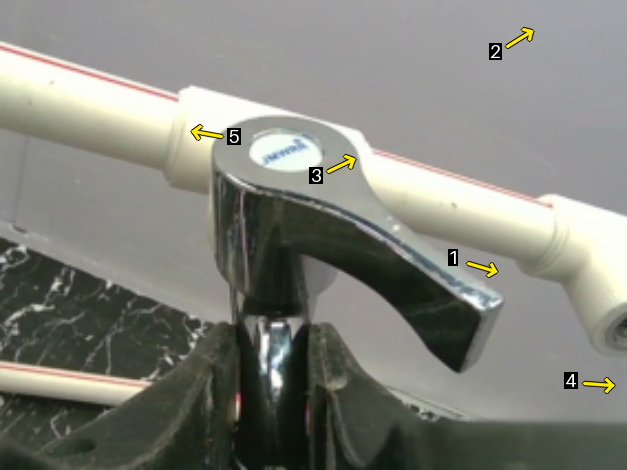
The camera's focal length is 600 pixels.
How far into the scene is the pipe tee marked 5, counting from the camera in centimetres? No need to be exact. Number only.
18
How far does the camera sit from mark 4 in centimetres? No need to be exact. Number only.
69
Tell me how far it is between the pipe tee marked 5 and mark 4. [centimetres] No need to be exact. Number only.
67
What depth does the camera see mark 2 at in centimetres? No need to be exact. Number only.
53
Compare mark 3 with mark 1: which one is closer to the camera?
mark 3
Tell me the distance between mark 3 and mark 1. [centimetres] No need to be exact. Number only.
55
